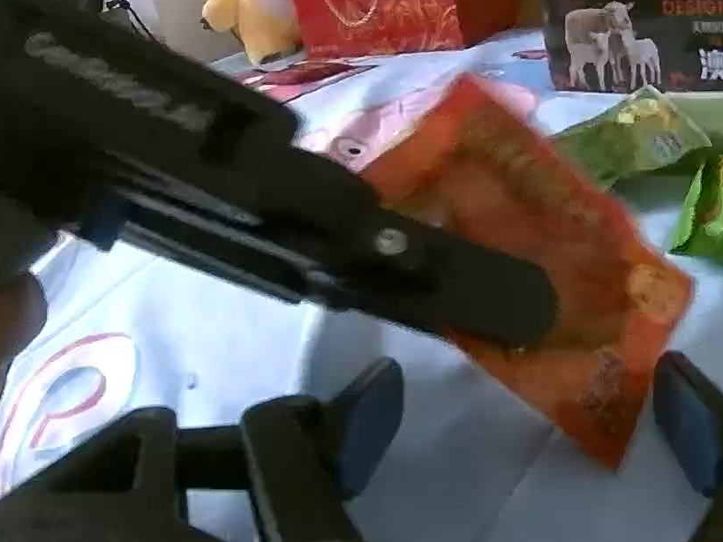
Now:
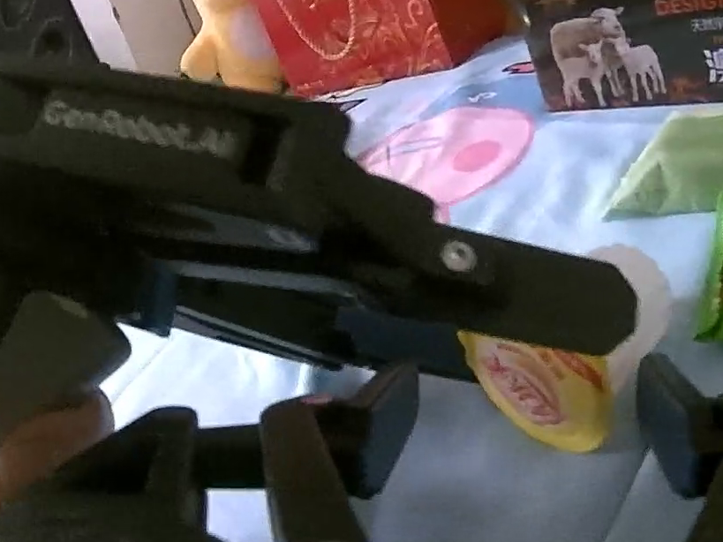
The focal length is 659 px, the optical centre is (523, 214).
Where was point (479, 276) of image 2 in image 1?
moved
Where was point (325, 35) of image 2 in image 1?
[347, 3]
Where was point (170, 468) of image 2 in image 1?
on the gripper
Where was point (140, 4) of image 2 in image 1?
out of view
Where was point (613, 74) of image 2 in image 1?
[616, 62]
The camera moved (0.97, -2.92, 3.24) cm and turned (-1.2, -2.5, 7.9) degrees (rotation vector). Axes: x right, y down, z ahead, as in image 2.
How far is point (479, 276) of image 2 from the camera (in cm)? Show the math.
Match in image 1: it moved, so can't triangulate
Estimated depth ≈ 11.1 cm
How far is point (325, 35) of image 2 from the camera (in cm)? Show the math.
Match in image 1: (347, 3)
Lens distortion: too large to triangulate
Estimated depth ≈ 55.1 cm
